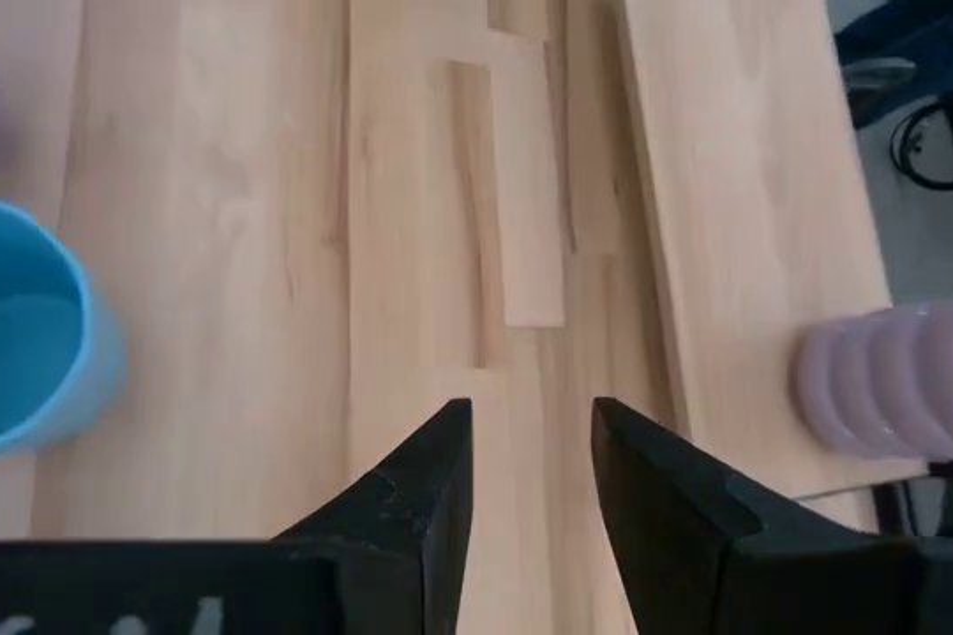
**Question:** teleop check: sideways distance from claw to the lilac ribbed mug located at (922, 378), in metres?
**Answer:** 0.210 metres to the right, approximately.

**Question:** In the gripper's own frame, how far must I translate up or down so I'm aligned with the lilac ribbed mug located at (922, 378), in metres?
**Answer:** You'd move 0.072 metres down.

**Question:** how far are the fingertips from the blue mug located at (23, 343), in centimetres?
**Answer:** Close to 27.1 centimetres.

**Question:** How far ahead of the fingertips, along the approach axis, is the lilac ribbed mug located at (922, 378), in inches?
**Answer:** Looks like 6.3 inches.

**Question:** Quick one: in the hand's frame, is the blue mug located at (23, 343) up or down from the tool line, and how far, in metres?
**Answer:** It's 0.046 metres down.

